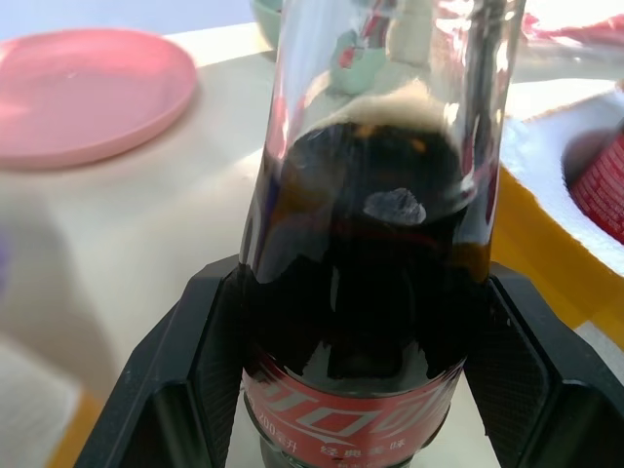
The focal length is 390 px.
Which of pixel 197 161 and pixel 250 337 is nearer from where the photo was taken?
pixel 250 337

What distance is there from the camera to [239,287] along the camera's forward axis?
0.250 ft

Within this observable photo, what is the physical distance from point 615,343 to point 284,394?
0.298 ft

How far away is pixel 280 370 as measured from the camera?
71mm

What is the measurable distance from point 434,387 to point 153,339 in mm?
51

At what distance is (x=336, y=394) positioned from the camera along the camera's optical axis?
0.068 meters

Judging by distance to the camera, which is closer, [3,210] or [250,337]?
[250,337]

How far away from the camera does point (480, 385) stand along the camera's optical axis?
0.078 m

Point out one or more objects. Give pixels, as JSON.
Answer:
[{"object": "sixth bottle", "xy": [361, 245]}]

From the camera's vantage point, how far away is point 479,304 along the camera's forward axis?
2.77 inches

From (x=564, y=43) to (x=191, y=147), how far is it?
387 millimetres

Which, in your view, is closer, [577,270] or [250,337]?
[250,337]

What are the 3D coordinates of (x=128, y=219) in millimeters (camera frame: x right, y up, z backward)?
(-103, 9, -213)

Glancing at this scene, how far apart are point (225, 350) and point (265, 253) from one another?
0.021 m

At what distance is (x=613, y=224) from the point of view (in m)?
0.106

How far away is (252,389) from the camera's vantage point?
8.1 cm

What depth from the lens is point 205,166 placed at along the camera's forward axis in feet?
0.812

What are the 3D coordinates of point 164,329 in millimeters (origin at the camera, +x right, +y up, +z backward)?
(-25, -16, -66)
